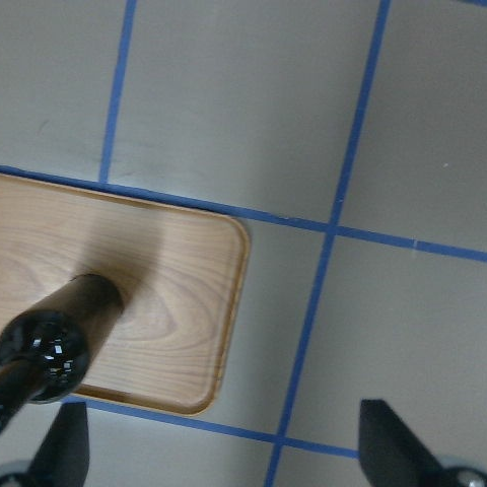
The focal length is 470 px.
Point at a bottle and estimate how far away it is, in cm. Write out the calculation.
Position in the image: (47, 349)
Edge pixels: (10, 323), (60, 398)
Span in the image = √((60 - 10)² + (398 - 323)²) = 90 px
Real span ≈ 6.7 cm
Distance from the camera = focal length × real span / span in the image = 470 × 6.7 / 90 = 35.0 cm
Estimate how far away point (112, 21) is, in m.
0.466
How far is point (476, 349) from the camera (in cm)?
49.9
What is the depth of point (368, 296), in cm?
49.5
